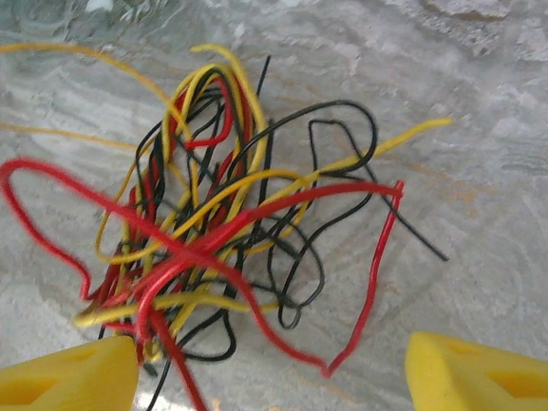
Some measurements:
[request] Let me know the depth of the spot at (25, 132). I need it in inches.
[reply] ~9 in
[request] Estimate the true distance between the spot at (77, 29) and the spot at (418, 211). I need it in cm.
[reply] ~23 cm
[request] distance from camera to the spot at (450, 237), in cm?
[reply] ~15 cm
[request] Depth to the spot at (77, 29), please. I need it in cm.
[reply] ~23 cm
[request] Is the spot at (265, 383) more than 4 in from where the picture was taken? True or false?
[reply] true
